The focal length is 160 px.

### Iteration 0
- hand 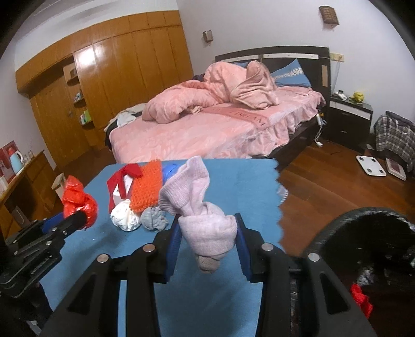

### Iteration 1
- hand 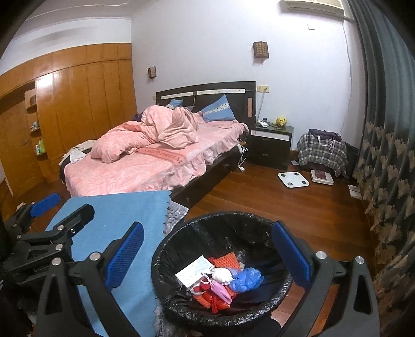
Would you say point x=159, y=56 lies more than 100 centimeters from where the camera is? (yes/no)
Yes
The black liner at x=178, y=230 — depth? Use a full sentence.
The distance from the camera to the black liner at x=178, y=230 is 42.3 centimeters.
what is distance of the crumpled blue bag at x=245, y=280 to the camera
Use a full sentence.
The depth at the crumpled blue bag at x=245, y=280 is 34.4 centimeters.
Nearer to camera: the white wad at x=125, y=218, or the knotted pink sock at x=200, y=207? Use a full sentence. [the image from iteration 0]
For the white wad at x=125, y=218 versus the knotted pink sock at x=200, y=207, closer to the camera is the knotted pink sock.
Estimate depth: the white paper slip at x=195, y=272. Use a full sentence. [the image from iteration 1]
Along the camera's viewing axis, the white paper slip at x=195, y=272 is 38.2 centimeters out.
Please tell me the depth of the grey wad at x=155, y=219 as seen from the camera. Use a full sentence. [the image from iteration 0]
Measured from the camera, the grey wad at x=155, y=219 is 25.0 centimeters away.
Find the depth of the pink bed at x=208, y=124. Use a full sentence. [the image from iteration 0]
Measured from the camera, the pink bed at x=208, y=124 is 78.9 centimeters away.
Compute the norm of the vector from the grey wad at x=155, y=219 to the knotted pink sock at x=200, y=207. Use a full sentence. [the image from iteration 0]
In the real scene, the grey wad at x=155, y=219 and the knotted pink sock at x=200, y=207 are separated by 17.5 centimeters, point to point.
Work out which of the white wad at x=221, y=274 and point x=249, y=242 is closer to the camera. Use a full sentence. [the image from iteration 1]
Measured from the camera, the closer of the white wad at x=221, y=274 and point x=249, y=242 is the white wad at x=221, y=274.
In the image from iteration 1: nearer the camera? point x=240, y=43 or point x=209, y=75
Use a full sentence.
In the depth comparison of point x=240, y=43 and point x=209, y=75, the closer one is point x=240, y=43.
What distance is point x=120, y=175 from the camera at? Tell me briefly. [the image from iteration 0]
Point x=120, y=175 sits 30.6 centimeters from the camera.
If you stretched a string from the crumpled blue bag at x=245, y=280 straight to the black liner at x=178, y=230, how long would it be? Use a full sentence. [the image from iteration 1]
The black liner at x=178, y=230 lies at a distance from the crumpled blue bag at x=245, y=280 of about 22.7 centimeters.
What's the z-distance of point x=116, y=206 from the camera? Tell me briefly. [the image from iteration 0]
The distance from the camera to point x=116, y=206 is 25.6 centimeters.
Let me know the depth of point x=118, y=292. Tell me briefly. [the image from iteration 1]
Along the camera's viewing axis, point x=118, y=292 is 25.7 centimeters out.
